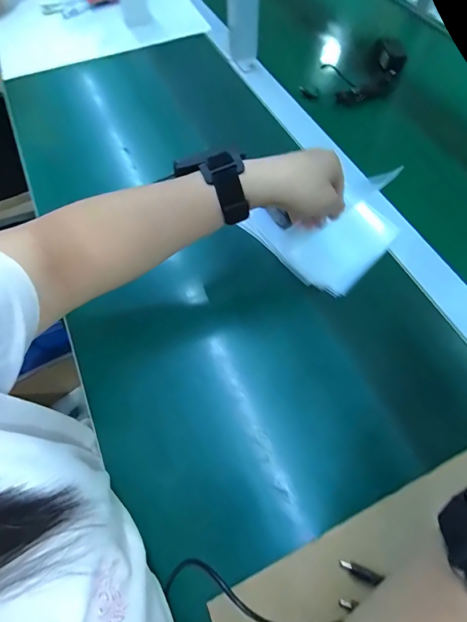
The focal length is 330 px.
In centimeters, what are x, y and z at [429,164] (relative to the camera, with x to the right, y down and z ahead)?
(45.4, -34.1, 75.6)

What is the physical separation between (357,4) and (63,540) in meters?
1.59

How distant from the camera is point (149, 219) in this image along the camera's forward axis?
0.918 ft

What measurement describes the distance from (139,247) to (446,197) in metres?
0.77

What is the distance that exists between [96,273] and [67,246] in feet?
0.10

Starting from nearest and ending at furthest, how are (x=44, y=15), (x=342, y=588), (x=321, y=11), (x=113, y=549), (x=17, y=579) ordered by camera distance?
(x=17, y=579)
(x=113, y=549)
(x=342, y=588)
(x=44, y=15)
(x=321, y=11)

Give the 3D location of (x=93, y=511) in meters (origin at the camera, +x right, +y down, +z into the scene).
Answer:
(-0.083, 0.119, 0.194)

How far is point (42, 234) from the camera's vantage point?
26.0cm

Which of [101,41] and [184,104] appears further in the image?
[184,104]

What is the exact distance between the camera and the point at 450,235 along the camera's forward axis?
757mm

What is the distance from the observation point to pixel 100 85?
696 mm

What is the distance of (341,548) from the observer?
28.0cm

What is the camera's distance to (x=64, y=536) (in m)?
0.17

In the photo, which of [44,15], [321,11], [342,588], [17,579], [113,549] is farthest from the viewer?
[321,11]

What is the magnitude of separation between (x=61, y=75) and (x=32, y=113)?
0.10 meters

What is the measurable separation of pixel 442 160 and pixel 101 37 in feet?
2.67

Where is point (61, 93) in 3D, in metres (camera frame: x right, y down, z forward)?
(-0.355, -0.450, 0.674)

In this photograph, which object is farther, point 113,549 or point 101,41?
point 101,41

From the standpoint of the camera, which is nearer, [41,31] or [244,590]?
[244,590]

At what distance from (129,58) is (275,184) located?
62.6 centimetres

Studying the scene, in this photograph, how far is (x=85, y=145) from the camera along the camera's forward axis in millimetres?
806

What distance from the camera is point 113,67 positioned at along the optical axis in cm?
67.7

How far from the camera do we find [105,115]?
0.77m
